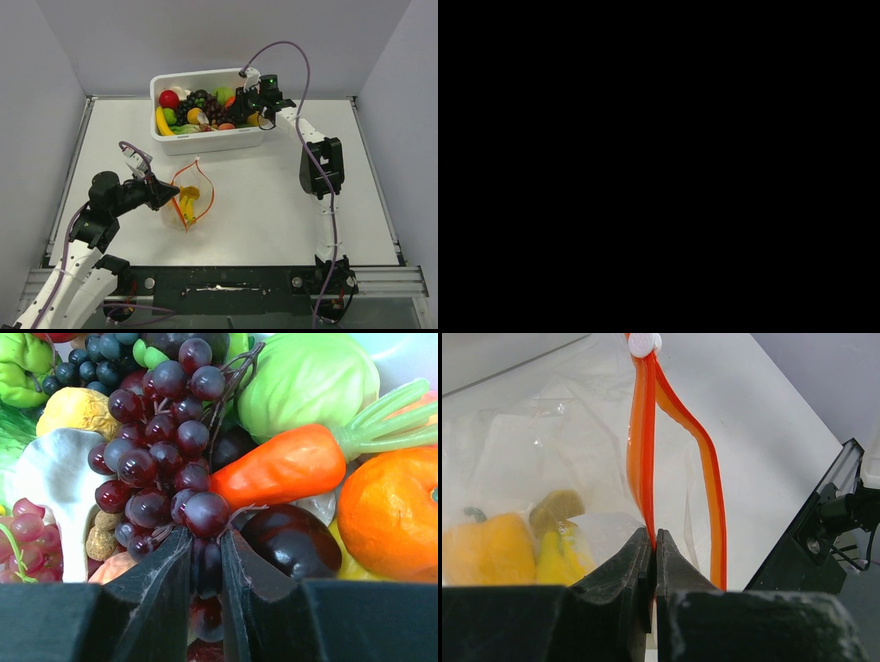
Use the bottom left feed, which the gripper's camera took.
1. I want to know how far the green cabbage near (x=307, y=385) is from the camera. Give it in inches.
6.9
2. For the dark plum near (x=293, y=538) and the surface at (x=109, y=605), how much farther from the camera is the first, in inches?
5.2
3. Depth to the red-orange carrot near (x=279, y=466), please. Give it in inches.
6.6
